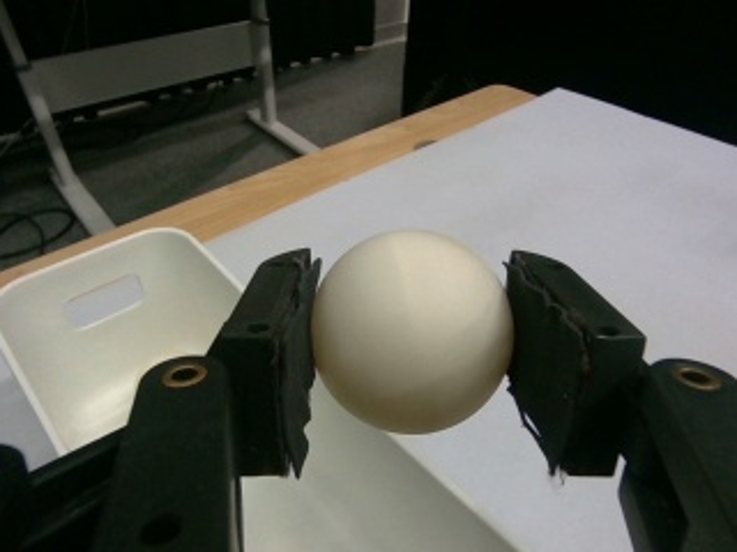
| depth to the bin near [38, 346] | 248 mm. |
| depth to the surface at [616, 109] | 658 mm. |
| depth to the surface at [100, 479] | 67 mm. |
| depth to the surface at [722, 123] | 870 mm. |
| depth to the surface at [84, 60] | 1533 mm. |
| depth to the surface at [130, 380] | 292 mm. |
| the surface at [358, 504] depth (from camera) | 235 mm. |
